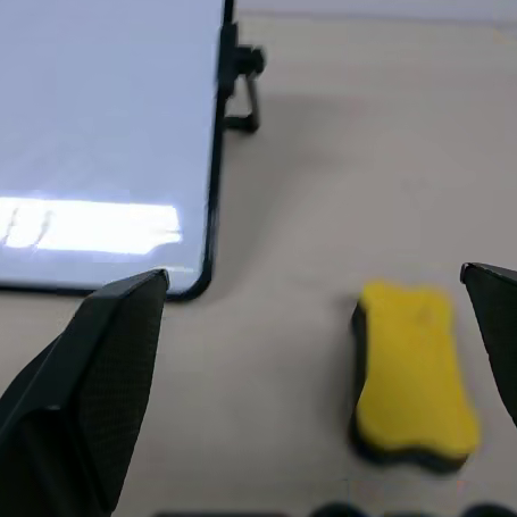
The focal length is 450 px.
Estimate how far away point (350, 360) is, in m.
0.199
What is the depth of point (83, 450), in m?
0.062
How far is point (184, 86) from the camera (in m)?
0.216
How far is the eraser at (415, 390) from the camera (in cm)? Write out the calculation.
Real size ≈ 7.2 cm
Opposite edges: (414, 463), (417, 287)
Apparent size = √((417 - 414)² + (463 - 287)²) = 176 px
Distance = focal length · real size / apparent size = 450 · 7.2 / 176 = 18.4 cm
